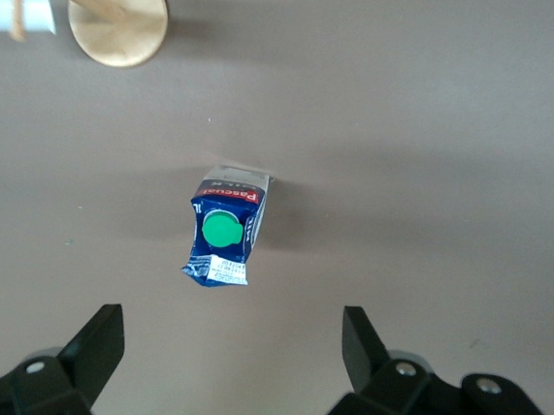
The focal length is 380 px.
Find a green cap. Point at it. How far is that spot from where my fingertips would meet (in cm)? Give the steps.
Where the fingertips would meet: pixel (232, 328), depth ≈ 16.4 cm
Green cap: pixel (221, 230), depth ≈ 33.4 cm
Forward = object depth - fingertip depth = 33.4 - 16.4 = 17.0 cm
Right of the fingertips ≈ -2.0 cm
Down from the fingertips ≈ -2.3 cm
Straight-line distance = √(forward² + right² + down²) = √(17.0² + (-2.0)² + (-2.3)²) = 17.3 cm
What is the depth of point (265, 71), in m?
0.493
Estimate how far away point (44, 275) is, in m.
0.566
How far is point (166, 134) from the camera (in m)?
0.514
